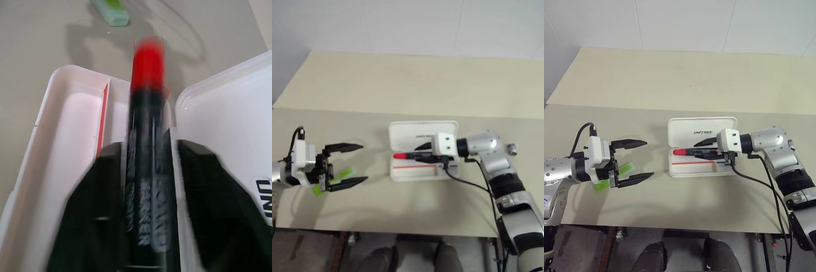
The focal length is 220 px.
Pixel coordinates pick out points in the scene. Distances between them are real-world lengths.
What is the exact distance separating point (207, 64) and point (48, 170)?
224mm

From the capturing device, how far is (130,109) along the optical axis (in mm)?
106

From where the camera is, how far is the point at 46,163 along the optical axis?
137 millimetres

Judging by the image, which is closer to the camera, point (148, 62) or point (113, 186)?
point (113, 186)

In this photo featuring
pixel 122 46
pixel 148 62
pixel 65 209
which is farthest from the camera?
pixel 122 46

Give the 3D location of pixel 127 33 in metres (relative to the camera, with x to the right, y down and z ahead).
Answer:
(-0.009, -0.114, 0.248)

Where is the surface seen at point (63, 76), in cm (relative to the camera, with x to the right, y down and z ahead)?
(-5.6, -4.6, 17.1)

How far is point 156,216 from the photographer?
0.249 ft

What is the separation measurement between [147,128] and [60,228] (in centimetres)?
5.1

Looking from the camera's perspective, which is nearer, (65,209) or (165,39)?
(65,209)

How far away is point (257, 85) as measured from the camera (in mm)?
153

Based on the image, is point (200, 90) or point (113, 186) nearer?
point (113, 186)

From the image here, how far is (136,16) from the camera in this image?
0.903 feet

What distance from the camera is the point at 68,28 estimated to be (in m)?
0.217

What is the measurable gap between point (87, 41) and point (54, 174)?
14.2cm

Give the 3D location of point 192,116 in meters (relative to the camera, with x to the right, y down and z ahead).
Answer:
(0.047, -0.016, 0.185)

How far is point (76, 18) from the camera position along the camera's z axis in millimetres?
231

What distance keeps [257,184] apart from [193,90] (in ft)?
0.308

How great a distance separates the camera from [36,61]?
17.8 centimetres

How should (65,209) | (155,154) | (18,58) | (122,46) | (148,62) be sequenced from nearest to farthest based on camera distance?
(65,209), (155,154), (148,62), (18,58), (122,46)

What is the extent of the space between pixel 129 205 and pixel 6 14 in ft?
0.691

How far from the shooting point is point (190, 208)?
74 mm

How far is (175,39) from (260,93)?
0.161 meters
